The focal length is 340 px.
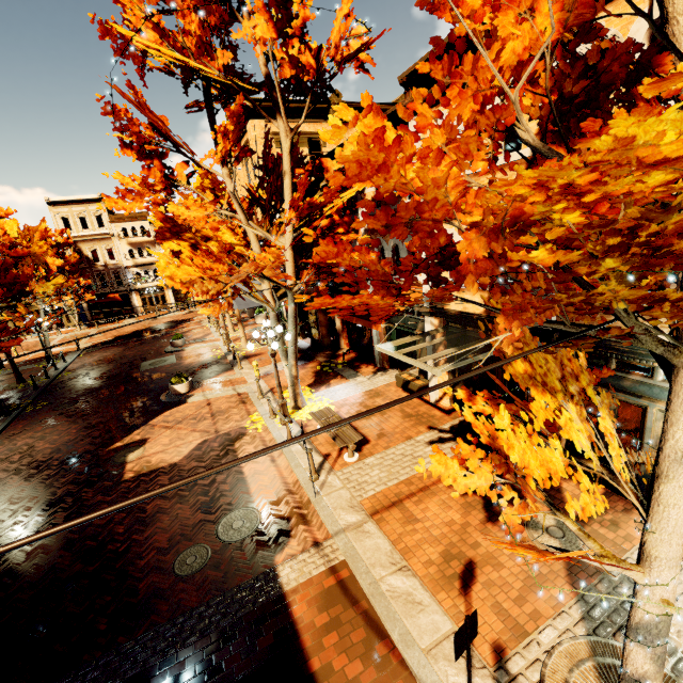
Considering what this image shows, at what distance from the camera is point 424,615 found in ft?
17.7

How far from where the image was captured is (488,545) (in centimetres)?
641

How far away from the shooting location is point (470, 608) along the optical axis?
17.7 ft

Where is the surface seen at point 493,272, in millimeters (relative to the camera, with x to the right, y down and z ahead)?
(1253, -567, 2814)

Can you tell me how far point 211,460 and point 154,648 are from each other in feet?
17.1

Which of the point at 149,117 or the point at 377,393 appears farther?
the point at 377,393

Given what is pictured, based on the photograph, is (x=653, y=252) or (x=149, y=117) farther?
(x=149, y=117)

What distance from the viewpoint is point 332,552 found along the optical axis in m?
6.85

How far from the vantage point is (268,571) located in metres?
6.64

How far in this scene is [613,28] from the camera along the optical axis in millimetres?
5289

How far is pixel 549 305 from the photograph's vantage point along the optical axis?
2359mm

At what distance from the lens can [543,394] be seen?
328 cm

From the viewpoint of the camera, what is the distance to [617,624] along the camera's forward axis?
492cm

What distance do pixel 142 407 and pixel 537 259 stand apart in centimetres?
1705

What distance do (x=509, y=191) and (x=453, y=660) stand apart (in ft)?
19.9

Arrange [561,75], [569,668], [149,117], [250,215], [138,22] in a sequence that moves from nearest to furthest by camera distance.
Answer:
[561,75]
[569,668]
[138,22]
[149,117]
[250,215]

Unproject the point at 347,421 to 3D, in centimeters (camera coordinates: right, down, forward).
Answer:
(3, 39, 167)

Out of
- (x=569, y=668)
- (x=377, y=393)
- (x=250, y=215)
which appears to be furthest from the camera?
(x=250, y=215)

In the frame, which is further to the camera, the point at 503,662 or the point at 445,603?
the point at 445,603

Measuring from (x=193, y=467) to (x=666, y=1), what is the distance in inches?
472

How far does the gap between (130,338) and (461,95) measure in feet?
114

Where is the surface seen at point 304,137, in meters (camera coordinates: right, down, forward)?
(-2.28, -12.64, 21.12)

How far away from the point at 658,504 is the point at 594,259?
2.74 metres
